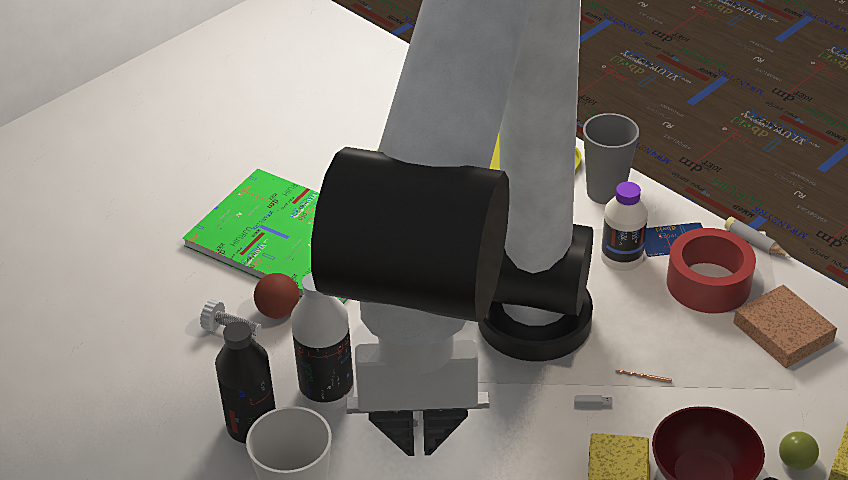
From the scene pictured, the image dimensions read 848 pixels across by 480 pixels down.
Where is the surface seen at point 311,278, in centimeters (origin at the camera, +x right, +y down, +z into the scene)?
(-12.3, 4.2, 152.1)

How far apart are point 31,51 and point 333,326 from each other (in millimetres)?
758

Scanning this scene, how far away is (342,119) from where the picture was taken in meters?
2.024

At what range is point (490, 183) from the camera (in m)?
0.936

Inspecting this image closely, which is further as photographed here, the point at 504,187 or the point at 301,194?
the point at 301,194

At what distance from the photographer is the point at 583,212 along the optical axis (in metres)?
1.861

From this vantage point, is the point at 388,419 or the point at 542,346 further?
the point at 542,346

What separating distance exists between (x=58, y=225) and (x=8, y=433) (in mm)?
360

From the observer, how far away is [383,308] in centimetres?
97.7

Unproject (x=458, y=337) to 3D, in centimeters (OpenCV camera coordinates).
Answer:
(4.2, 11.9, 169.6)

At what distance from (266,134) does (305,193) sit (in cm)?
16.5

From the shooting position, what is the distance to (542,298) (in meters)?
1.607

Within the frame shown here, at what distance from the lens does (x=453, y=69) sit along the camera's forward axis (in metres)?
0.988

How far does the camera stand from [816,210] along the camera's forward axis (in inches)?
123.96

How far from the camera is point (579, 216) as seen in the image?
6.088 ft

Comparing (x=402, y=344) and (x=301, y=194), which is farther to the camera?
(x=301, y=194)

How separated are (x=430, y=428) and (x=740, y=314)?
2.320ft

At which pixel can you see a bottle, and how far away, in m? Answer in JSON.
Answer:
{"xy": [243, 380], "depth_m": 1.509}
